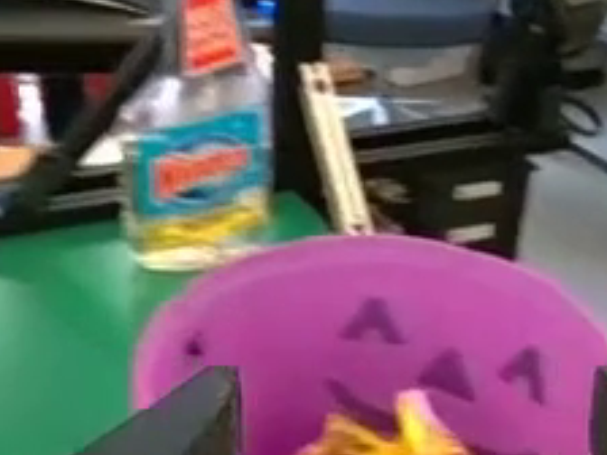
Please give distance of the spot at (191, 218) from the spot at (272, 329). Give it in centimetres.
21.7
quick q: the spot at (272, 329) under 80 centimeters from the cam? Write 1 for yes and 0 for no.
1
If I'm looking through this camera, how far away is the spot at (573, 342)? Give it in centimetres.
34.6
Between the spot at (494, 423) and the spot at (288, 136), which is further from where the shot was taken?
spot at (288, 136)
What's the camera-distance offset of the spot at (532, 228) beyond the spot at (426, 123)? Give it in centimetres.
158.9
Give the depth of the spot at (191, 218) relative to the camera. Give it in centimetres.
59.4
